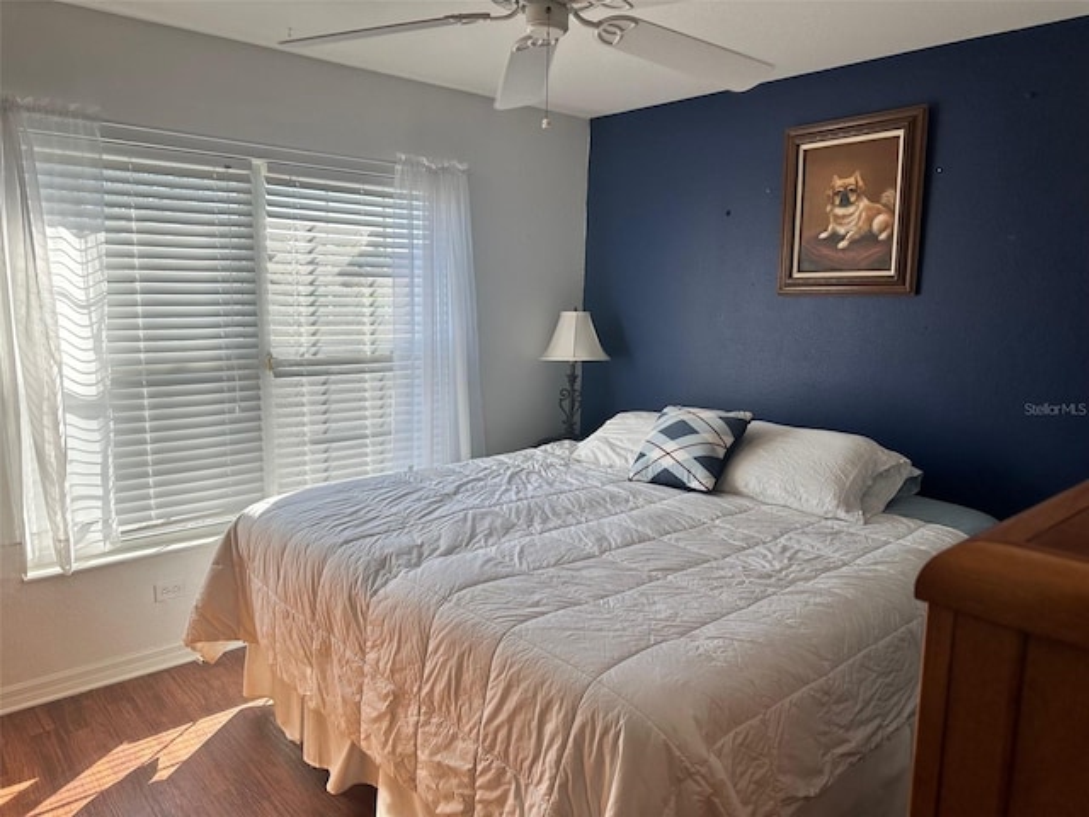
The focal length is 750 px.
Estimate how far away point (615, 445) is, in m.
3.332
